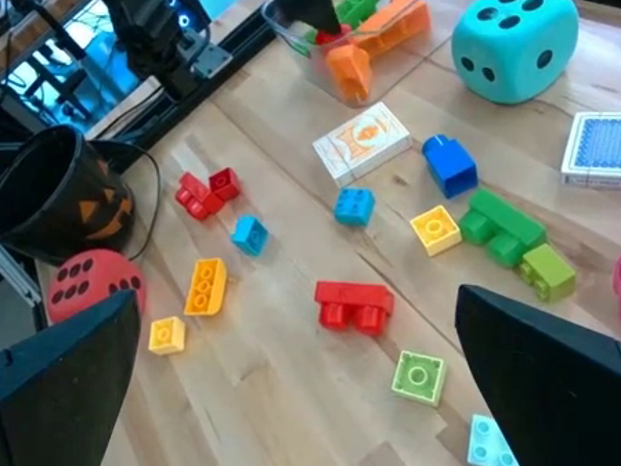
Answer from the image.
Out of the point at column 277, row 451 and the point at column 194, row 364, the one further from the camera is the point at column 194, row 364.
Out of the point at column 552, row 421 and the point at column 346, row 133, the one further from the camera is the point at column 346, row 133.
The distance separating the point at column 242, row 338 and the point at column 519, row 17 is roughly 39.1 cm.
